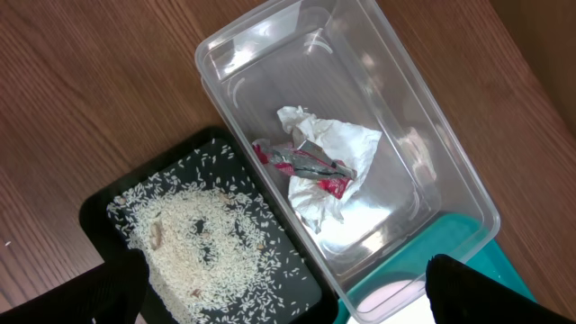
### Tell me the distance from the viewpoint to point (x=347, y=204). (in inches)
15.3 inches, roughly.

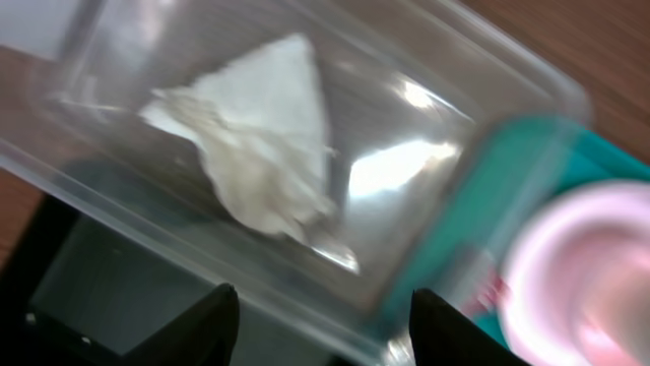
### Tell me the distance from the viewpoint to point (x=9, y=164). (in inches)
10.6 inches, roughly.

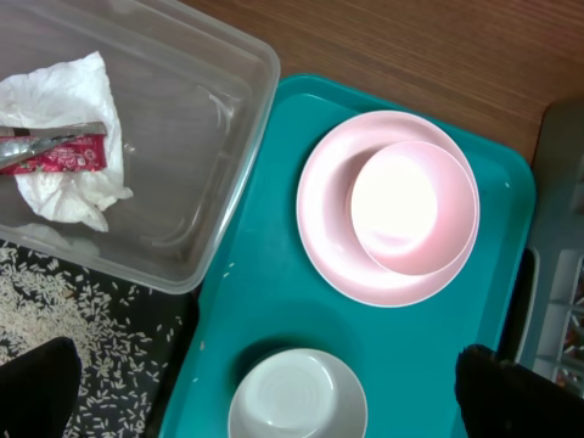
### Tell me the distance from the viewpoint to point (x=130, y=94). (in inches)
13.9 inches, roughly.

